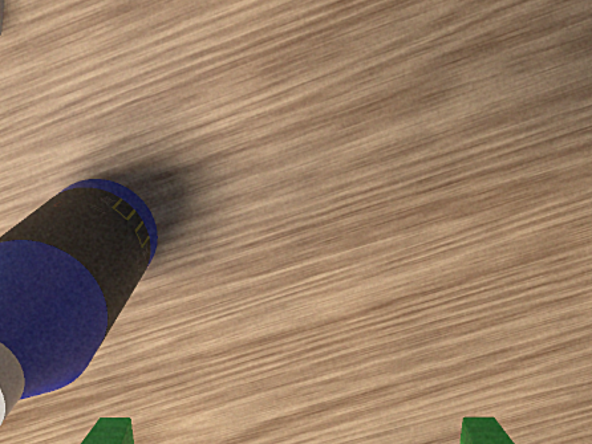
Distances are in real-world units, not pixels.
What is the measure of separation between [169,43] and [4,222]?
4.76 inches

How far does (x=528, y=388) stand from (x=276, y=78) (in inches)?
8.22

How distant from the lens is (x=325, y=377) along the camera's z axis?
329 mm

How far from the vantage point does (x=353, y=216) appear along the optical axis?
0.981 ft

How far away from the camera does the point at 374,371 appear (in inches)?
12.88

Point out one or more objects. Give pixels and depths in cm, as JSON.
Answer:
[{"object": "bottle", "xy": [29, 309], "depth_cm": 19.3}]

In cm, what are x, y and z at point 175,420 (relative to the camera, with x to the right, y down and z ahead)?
(-6.7, 11.1, 33.9)

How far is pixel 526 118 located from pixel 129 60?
179mm

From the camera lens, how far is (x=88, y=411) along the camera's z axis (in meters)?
0.34

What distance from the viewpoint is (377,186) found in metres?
0.29

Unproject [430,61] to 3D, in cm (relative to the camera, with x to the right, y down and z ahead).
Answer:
(5.9, -7.0, 27.6)

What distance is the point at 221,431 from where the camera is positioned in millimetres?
341

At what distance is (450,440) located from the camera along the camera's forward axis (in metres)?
0.34

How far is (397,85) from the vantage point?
27.9cm

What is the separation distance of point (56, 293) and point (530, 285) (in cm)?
22.4
